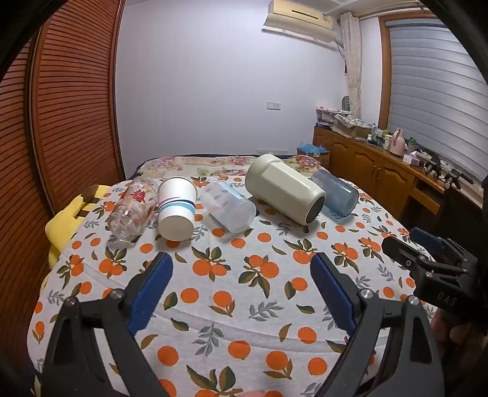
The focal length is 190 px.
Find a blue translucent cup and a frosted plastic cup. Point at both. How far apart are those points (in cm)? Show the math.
Blue translucent cup: at (338, 195), depth ≈ 32.2 cm
Frosted plastic cup: at (228, 205), depth ≈ 26.6 cm
Difference across the image ≈ 20.2 cm
Depth difference = 32.2 - 26.6 = 5.6 cm
Distance = sqrt(difference across the image^2 + depth difference^2) = sqrt(20.2^2 + 5.6^2) = 21.0 cm
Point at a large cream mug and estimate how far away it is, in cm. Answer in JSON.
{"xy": [285, 189], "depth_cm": 29.5}
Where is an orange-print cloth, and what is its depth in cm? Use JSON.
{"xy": [244, 305], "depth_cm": 18.0}
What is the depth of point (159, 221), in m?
0.233
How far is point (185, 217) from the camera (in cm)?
23.8
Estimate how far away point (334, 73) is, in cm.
180.4
